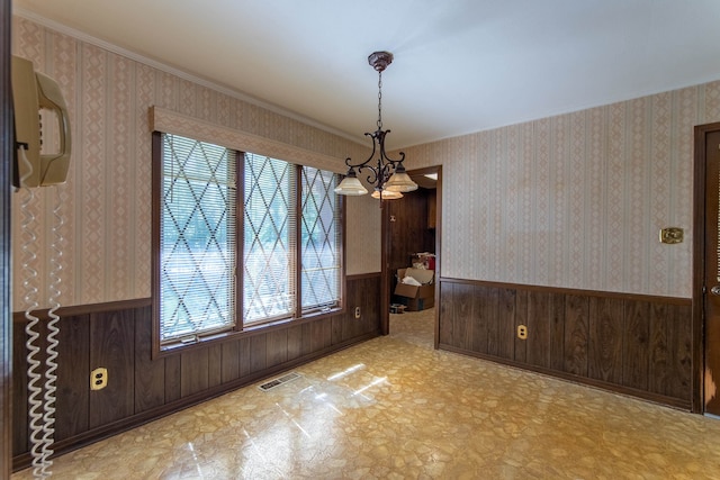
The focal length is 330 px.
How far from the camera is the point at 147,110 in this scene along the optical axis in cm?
236

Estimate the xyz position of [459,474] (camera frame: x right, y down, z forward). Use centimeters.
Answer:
(56, 133, 185)

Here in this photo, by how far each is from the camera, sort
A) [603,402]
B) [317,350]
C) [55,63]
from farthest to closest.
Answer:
1. [317,350]
2. [603,402]
3. [55,63]

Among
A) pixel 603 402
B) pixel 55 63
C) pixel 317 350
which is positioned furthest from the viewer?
pixel 317 350

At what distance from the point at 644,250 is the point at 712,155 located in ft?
2.75

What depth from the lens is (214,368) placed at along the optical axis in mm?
2732

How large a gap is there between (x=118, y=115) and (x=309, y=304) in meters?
2.35

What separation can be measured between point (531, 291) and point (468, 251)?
0.78m

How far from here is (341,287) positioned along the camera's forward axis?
13.0 ft

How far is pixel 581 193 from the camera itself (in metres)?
3.07

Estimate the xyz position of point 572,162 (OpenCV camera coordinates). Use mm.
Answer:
(2023, -741, 3121)

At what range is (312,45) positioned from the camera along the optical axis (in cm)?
213

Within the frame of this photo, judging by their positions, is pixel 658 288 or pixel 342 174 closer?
pixel 658 288

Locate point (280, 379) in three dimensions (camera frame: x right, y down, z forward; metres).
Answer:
(-0.74, 1.31, 3.06)

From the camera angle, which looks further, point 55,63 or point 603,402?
point 603,402

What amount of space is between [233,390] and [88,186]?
1.92 metres

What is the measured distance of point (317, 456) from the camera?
199 cm

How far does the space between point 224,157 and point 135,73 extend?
80 cm

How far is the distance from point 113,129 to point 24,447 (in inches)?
78.6

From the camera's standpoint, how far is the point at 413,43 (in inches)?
82.8

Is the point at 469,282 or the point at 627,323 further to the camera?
the point at 469,282

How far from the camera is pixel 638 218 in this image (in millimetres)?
2795

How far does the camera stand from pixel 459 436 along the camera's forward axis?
7.21 ft
